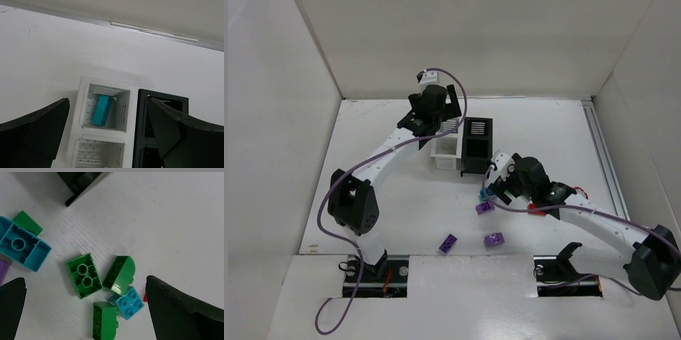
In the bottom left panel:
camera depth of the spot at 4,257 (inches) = 9.0
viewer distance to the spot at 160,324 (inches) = 4.8
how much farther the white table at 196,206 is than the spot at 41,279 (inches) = 3.9
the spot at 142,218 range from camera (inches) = 11.9
